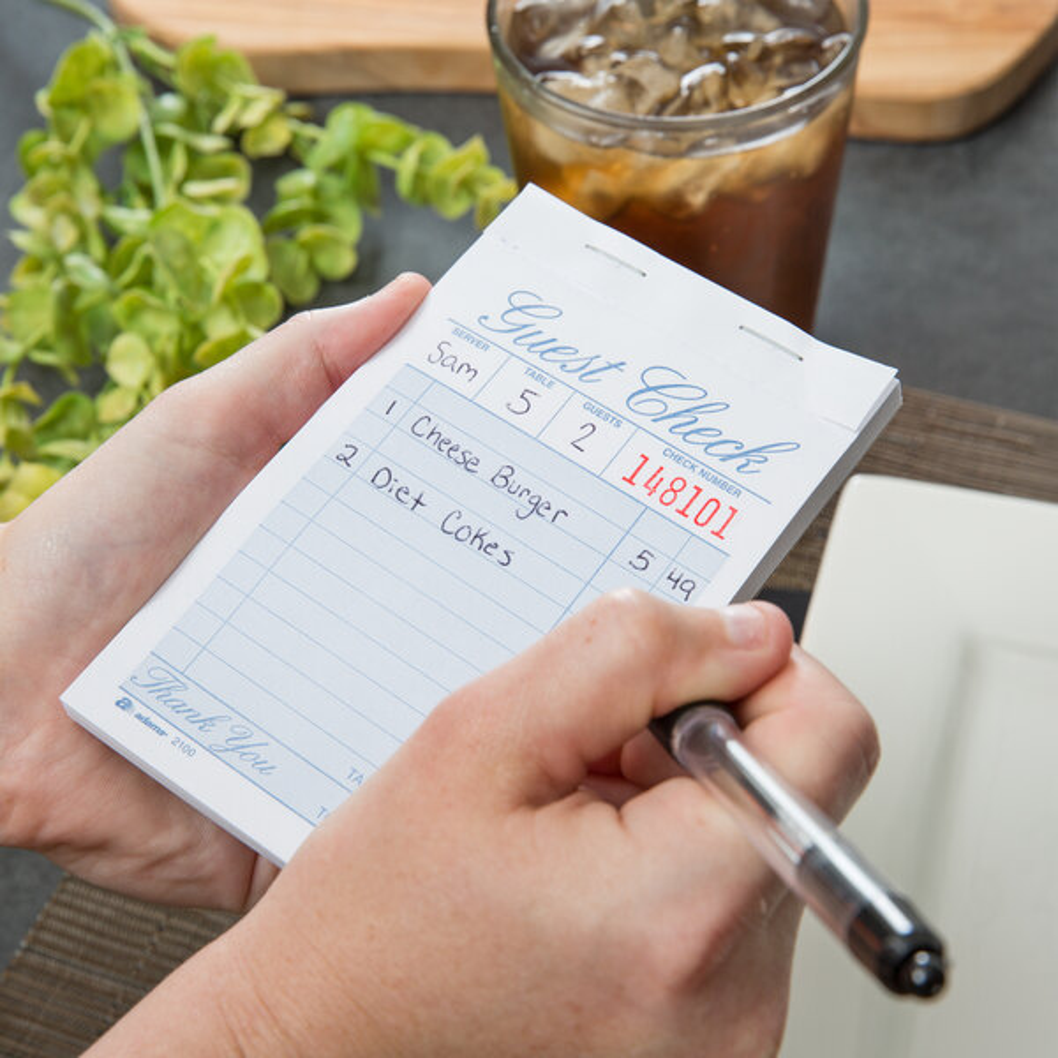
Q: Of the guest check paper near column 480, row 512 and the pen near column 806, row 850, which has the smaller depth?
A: pen
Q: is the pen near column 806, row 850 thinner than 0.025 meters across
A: Yep
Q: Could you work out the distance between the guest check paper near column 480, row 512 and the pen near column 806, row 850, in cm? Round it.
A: 12
